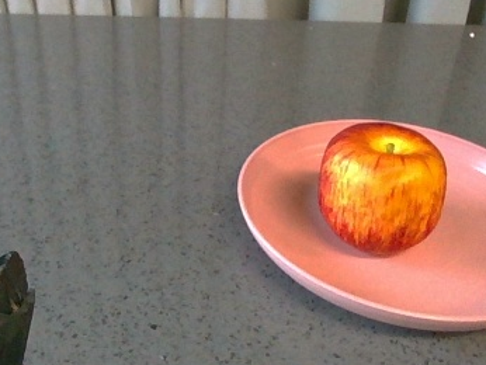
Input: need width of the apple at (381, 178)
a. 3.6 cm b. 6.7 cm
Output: b.
